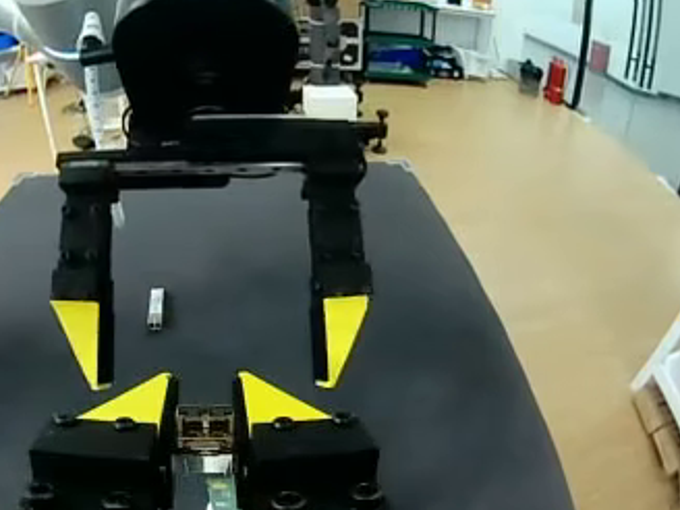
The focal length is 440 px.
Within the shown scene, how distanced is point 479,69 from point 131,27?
4.452m

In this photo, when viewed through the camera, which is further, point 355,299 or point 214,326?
point 214,326

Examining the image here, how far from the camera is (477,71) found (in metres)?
3.934

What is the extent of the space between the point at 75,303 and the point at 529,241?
2.003 meters

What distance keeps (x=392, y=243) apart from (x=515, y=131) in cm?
281.1

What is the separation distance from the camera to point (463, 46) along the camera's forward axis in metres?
3.972

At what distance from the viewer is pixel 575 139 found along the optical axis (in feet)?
9.771

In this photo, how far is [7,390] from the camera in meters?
0.306

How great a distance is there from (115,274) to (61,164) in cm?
33.6

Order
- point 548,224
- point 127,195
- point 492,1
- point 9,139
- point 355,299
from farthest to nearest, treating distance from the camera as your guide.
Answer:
point 492,1 > point 9,139 > point 548,224 > point 127,195 > point 355,299

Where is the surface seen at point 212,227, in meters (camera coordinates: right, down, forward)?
(-0.163, -0.036, 0.543)

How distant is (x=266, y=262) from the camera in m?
0.501

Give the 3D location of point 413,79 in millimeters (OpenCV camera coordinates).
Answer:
(697, -1471, 3550)

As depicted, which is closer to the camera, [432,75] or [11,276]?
[11,276]

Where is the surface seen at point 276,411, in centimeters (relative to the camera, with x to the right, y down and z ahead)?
(-1.3, 3.6, 9.5)

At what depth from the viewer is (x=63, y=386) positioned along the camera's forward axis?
1.074ft

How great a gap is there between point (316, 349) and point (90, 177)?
0.387 ft

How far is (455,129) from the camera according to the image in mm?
2819

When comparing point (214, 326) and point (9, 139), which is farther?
point (9, 139)

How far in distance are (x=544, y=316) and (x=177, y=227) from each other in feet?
4.706

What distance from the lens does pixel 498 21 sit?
388.3 cm

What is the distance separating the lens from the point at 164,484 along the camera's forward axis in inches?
2.96

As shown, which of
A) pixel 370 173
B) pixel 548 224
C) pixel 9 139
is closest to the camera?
pixel 370 173
